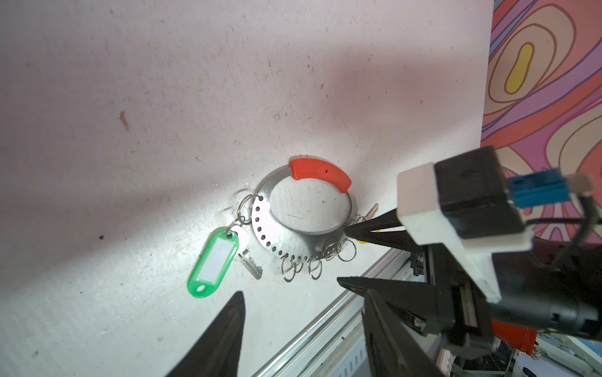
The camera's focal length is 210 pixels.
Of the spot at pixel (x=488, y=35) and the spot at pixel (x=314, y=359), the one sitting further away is the spot at pixel (x=488, y=35).
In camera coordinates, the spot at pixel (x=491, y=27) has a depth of 48.9 centimeters.
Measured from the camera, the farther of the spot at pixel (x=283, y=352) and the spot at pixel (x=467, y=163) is the spot at pixel (x=283, y=352).
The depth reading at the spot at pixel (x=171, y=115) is 12.6 centimeters.
